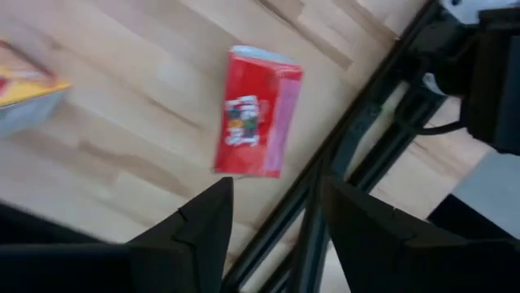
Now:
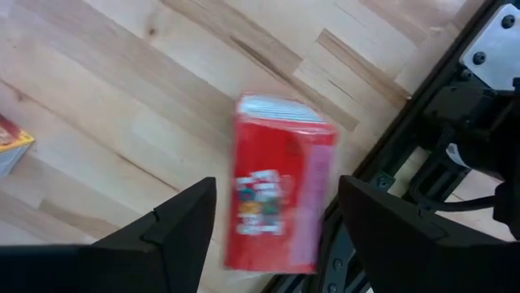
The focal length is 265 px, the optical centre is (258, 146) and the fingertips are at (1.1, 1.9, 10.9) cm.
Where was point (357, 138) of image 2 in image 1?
[351, 76]
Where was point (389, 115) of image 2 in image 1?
[379, 55]
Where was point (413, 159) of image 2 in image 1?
[396, 93]
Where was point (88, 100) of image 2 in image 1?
[117, 47]
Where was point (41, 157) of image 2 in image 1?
[77, 101]
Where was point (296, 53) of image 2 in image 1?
out of view
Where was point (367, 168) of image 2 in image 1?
[359, 102]
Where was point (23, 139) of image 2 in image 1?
[61, 84]
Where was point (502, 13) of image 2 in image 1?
out of view
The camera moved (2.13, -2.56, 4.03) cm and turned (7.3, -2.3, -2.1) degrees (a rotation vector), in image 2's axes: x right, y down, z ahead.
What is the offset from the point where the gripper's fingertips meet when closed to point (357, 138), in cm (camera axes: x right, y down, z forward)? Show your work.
Match in image 1: (351, 76)
Lens distortion: small
Corrected for the turn = (351, 76) rotated by (-7.3, 2.3, 2.1) degrees = (363, 114)
Shift in y = 114 - 138 = -24 px
Pixels from centre = 114 - 146 = -32 px
Depth = (focal length * move down - pixels from centre * move ahead) / shift = (265 * (-2.56) - (-32) * 4.03) / (-24) = (-678.4 - (-128.96)) / (-24) = -549.44 / (-24) = 22.9 cm
Right of the camera = (x - centre x) * depth / focal length = (357 - 258) * 22.9 / 265 = 8.6 cm
Down from the camera = (y - centre y) * depth / focal length = (138 - 146) * 22.9 / 265 = -0.7 cm
From the fingertips = (right, down, depth) - fingertips = (8.6, -0.7, 22.9) - (1.1, 1.9, 10.9) = (7.5, -2.6, 12.0) cm
Between the fingers? no
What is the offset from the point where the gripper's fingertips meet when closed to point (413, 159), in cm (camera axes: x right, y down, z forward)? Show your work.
Match in image 1: (396, 93)
Lens distortion: small
Corrected for the turn = (396, 93) rotated by (-7.3, 2.3, 2.1) degrees = (409, 132)
Shift in y = 132 - 159 = -27 px
Pixels from centre = 132 - 146 = -14 px
Depth = (focal length * move down - pixels from centre * move ahead) / shift = (265 * (-2.56) - (-14) * 4.03) / (-27) = (-678.4 - (-56.42)) / (-27) = -621.98 / (-27) = 23.0 cm
Right of the camera = (x - centre x) * depth / focal length = (413 - 258) * 23.0 / 265 = 13.5 cm
Down from the camera = (y - centre y) * depth / focal length = (159 - 146) * 23.0 / 265 = 1.1 cm
From the fingertips = (right, down, depth) - fingertips = (13.5, 1.1, 23.0) - (1.1, 1.9, 10.9) = (12.4, -0.8, 12.1) cm
Between the fingers? no
